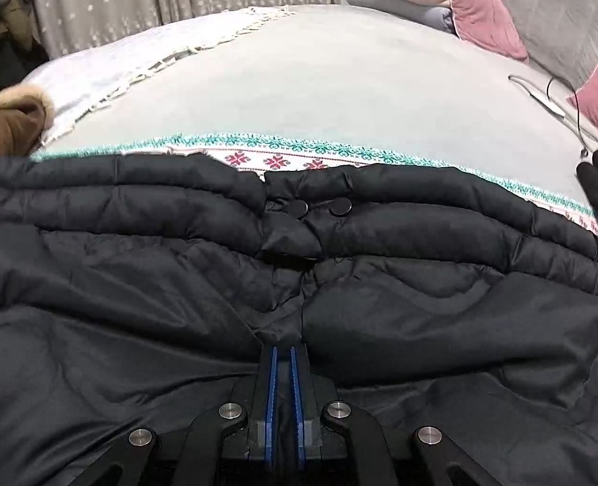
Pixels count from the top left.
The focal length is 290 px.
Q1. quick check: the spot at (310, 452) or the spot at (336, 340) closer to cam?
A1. spot at (310, 452)

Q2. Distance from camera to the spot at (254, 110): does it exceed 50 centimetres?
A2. No.

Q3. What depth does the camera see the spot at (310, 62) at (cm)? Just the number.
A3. 36.8

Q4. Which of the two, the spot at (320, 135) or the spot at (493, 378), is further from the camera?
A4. spot at (320, 135)

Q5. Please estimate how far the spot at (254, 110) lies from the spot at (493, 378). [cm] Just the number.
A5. 27.8

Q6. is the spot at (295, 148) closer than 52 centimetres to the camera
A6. Yes.

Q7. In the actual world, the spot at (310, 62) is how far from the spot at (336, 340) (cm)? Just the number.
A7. 40.1

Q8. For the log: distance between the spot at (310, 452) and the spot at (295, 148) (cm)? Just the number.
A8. 20.0

